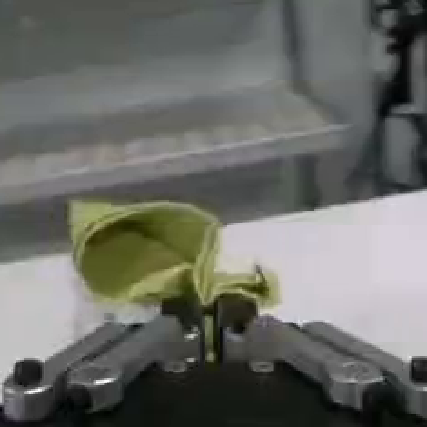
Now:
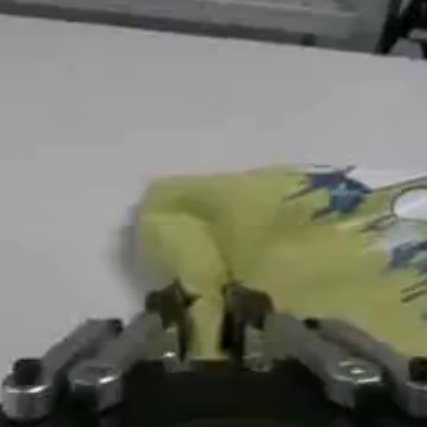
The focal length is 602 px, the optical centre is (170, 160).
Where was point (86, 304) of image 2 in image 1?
out of view
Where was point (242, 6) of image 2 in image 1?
[242, 146]
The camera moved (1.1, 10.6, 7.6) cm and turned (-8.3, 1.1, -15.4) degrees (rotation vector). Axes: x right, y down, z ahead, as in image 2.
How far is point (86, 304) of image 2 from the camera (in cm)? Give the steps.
Match in image 1: out of view, so can't triangulate
Depth ≈ 23.0 cm
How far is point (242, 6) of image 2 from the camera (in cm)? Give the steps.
Match in image 1: (242, 146)
Lens distortion: small
With the camera's turn undone = (242, 146) rotated by (8.3, -1.1, 15.4) degrees = (244, 77)
Parallax in y = 77 - 6 = 71 px
Pixels from centre = 77 - 160 = -83 px
Depth = (focal length × move down - pixels from centre × move ahead) / parallax = (602 × 10.6 - (-83) × 7.6) / 71 = (6381.2 - (-630.8)) / 71 = 7012 / 71 = 98.8 cm
